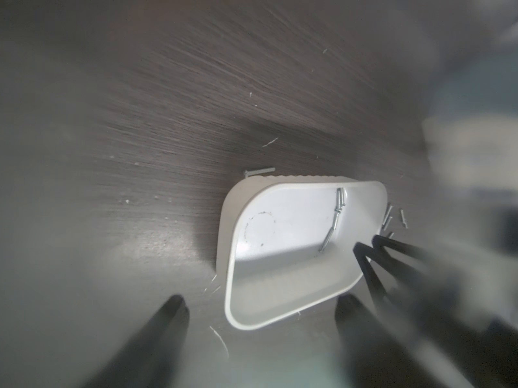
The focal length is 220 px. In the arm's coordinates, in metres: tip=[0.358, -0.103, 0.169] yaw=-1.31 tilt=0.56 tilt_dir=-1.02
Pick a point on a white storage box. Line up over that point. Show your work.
White storage box: pixel (276, 276)
Where the gripper would land: (176, 200)
Error right in the image ≈ 0.125 m
Error up in the image ≈ -0.134 m
Image right, in the arm's axes = (cos(yaw), sin(yaw)) = (cos(-1.31), sin(-1.31)) = (0.258, -0.966)
Image up, in the arm's axes = (-sin(yaw), cos(yaw)) = (0.966, 0.258)
Move = error right × image right + error up × image up = 0.125 × (0.258, -0.966) + (-0.134) × (0.966, 0.258) = (-0.097, -0.155) m
Target = tip + move = (0.358, -0.103) + (-0.097, -0.155) = (0.261, -0.258) m
Distance to move = √((-0.097)² + (-0.155)²) = 0.183 m
Already lined up (within 0.02 m)? 0.183 ≥ 0.02, so no
